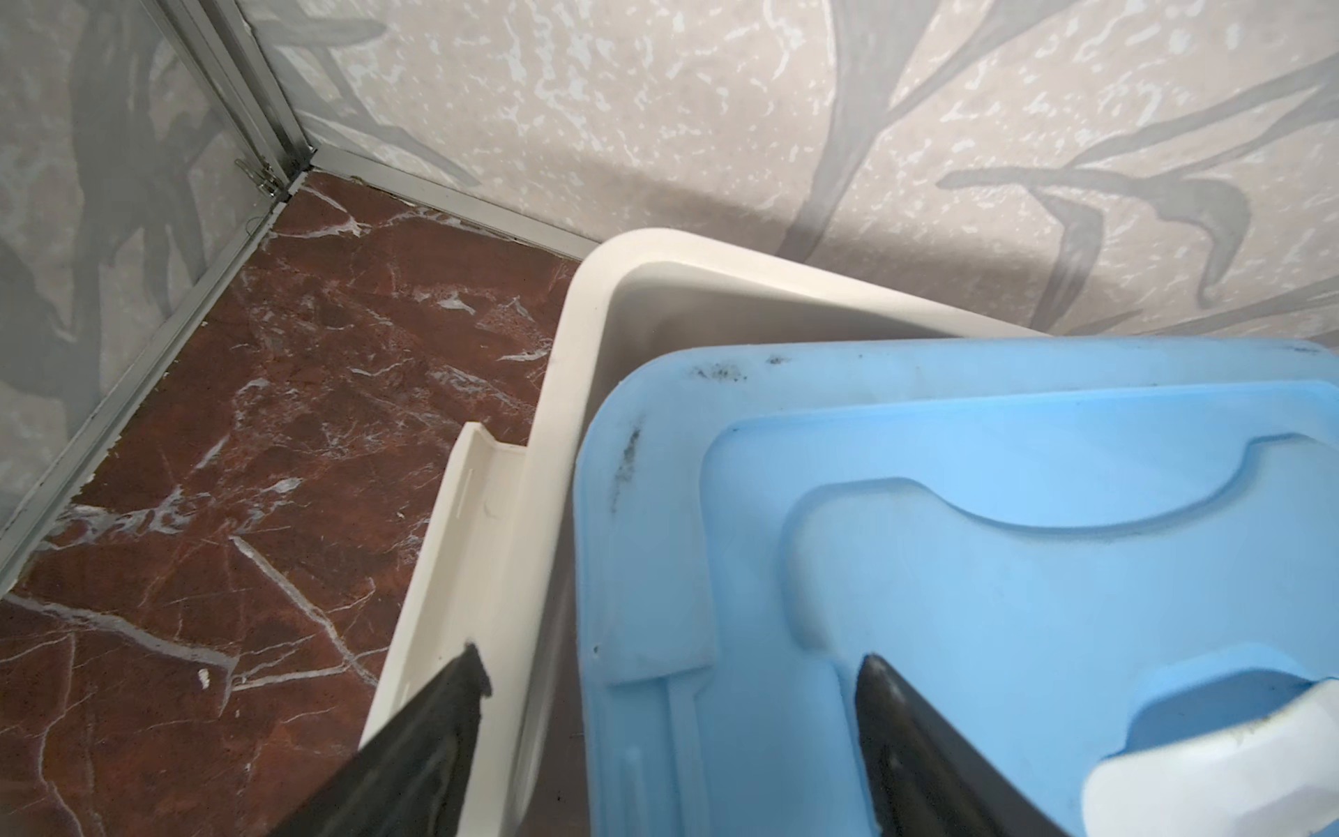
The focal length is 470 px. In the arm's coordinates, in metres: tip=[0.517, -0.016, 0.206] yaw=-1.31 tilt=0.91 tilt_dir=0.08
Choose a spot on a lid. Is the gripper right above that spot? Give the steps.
Lid: at (1048, 521)
Spot straight below the gripper: (663, 688)
Error right in the image ≈ 0.104 m
Error up in the image ≈ 0.034 m
Image right, in the arm's axes = (cos(yaw), sin(yaw)) = (cos(-1.31), sin(-1.31)) = (0.258, -0.966)
Image up, in the arm's axes = (-sin(yaw), cos(yaw)) = (0.966, 0.258)
Move = error right × image right + error up × image up = 0.104 × (0.258, -0.966) + 0.034 × (0.966, 0.258) = (0.060, -0.092) m
Target = tip + move = (0.517, -0.016) + (0.060, -0.092) = (0.577, -0.108) m
Length of the move = √(0.060² + (-0.092)²) = 0.110 m
Lined up (within 0.02 m)? 0.110 ≥ 0.02, so no
